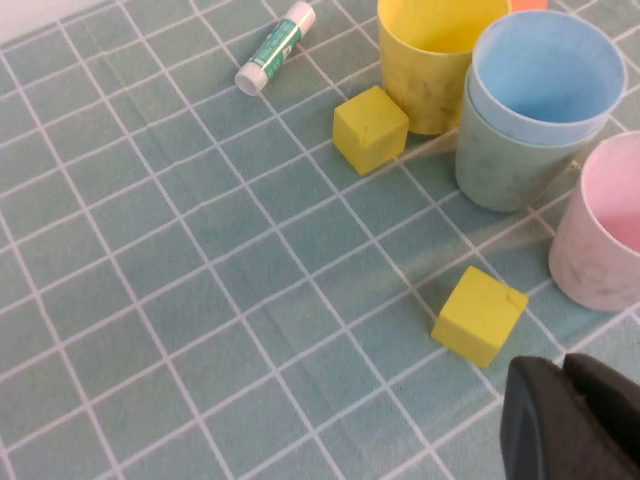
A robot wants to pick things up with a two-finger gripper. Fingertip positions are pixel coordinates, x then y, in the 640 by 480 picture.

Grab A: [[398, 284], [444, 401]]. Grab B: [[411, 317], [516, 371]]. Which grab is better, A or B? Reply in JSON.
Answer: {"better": "B", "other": "slips"}

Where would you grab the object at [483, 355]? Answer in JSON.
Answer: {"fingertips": [[428, 298], [521, 351]]}

